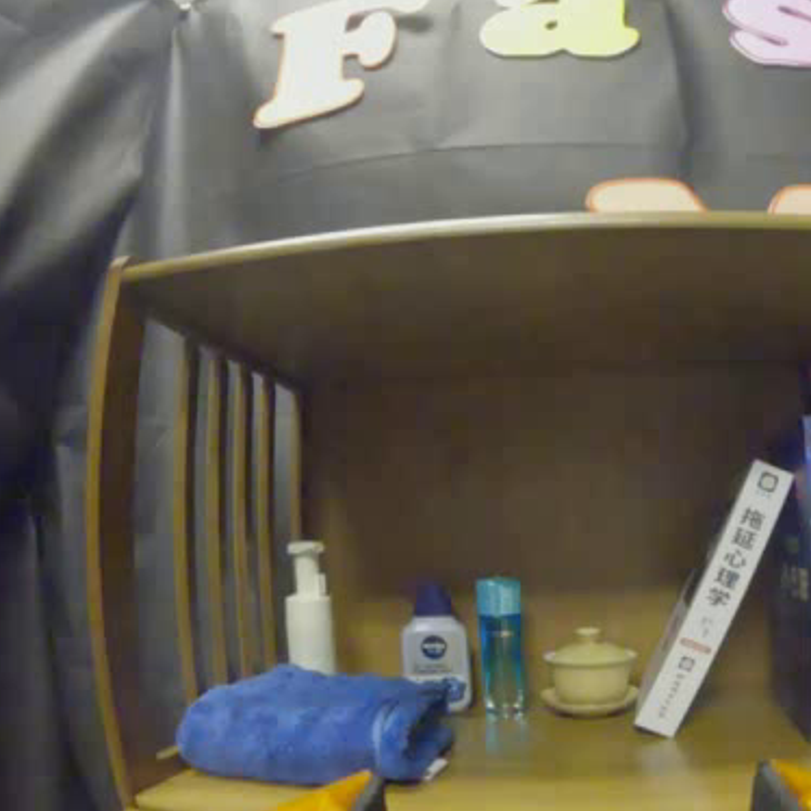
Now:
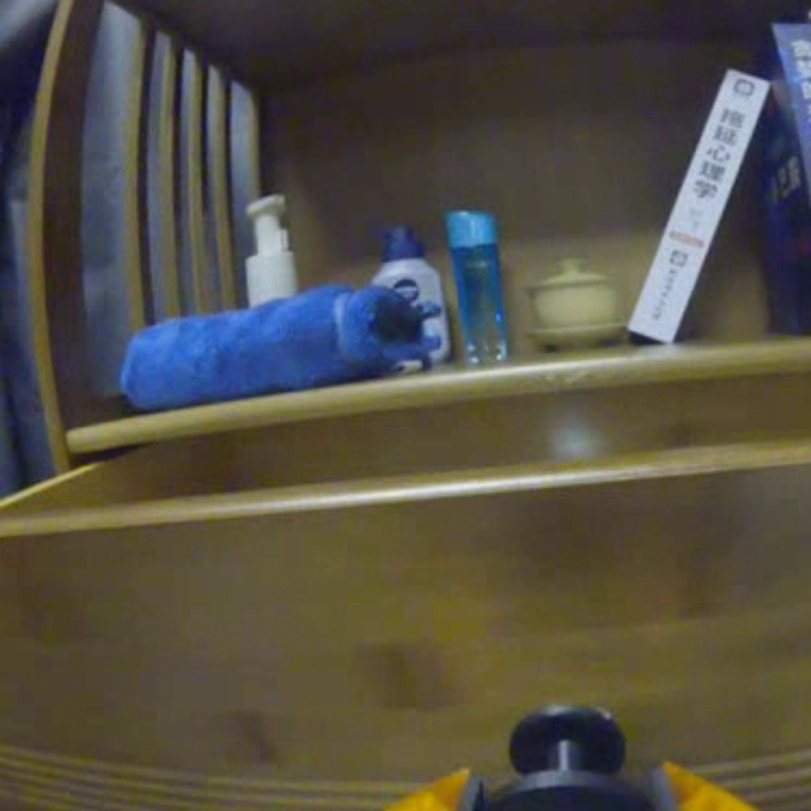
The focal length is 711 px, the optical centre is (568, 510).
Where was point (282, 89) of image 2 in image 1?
[323, 392]
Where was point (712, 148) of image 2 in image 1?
[729, 553]
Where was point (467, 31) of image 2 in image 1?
[508, 364]
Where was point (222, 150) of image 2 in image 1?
[265, 466]
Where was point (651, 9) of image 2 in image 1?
[689, 354]
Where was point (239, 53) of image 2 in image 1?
[281, 358]
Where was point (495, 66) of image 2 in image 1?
[533, 393]
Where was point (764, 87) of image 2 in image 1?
[787, 482]
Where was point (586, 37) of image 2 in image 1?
[623, 371]
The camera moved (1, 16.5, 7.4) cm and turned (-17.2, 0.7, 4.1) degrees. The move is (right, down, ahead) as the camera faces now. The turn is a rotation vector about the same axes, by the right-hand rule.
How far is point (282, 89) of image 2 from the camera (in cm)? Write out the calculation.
Match in image 1: (323, 392)
Lens distortion: too large to triangulate
Depth by eye ≈ 56.6 cm
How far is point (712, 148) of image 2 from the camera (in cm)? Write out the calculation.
Match in image 1: (729, 553)
Lens distortion: too large to triangulate
Depth by eye ≈ 45.5 cm
